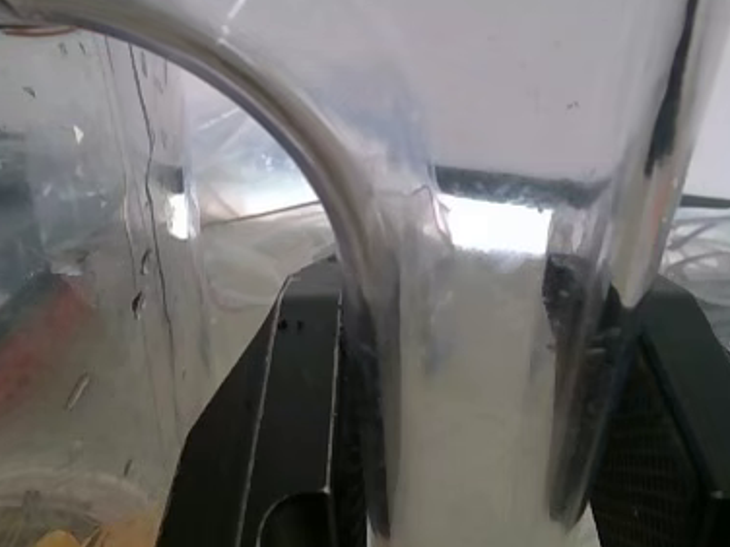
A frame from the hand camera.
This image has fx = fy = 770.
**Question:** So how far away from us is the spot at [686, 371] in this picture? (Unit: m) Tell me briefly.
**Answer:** The spot at [686, 371] is at a depth of 0.067 metres.

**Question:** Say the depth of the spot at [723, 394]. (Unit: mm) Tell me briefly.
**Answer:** In camera coordinates, the spot at [723, 394] has a depth of 67 millimetres.

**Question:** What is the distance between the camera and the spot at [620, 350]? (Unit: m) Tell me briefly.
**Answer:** Relative to the camera, the spot at [620, 350] sits at a depth of 0.072 metres.

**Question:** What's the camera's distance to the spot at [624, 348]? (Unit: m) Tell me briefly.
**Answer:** The depth of the spot at [624, 348] is 0.072 metres.

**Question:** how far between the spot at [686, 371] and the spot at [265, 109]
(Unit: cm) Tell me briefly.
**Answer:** The spot at [686, 371] and the spot at [265, 109] are 4.4 centimetres apart.

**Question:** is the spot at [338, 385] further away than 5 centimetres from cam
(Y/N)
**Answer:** Y

